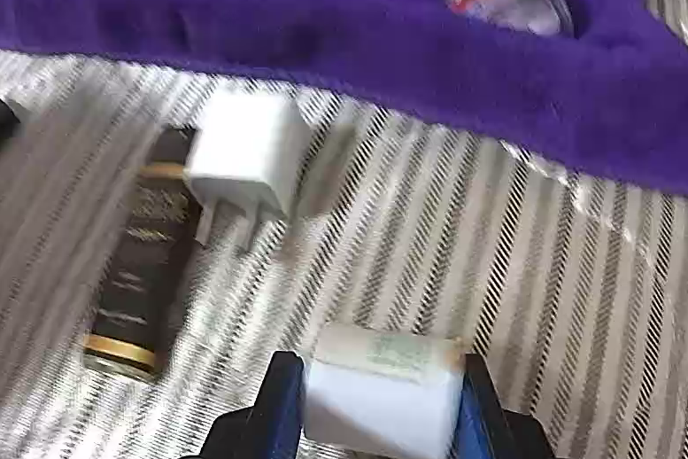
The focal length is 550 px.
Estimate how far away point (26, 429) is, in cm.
12.8
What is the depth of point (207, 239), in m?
0.15
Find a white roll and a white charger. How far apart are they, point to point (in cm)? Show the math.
White roll: pixel (383, 392), depth: about 10.1 cm
White charger: pixel (251, 144), depth: about 14.0 cm
Gap in the image plane: about 6.4 cm
Depth gap = 14.0 - 10.1 = 3.9 cm
Total distance = sqrt(gap in the image plane^2 + depth gap^2) = sqrt(6.4^2 + 3.9^2) = 7.5 cm
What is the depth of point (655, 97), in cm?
13.6
